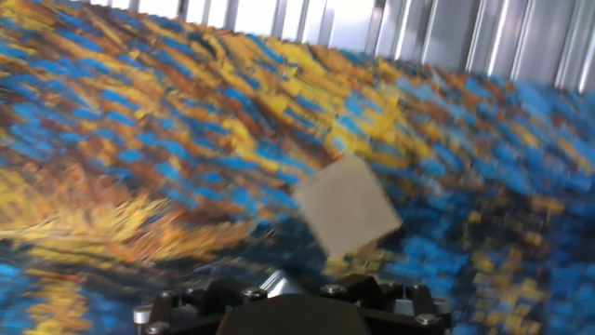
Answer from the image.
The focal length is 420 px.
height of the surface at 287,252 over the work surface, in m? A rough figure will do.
0.00
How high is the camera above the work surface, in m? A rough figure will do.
0.36
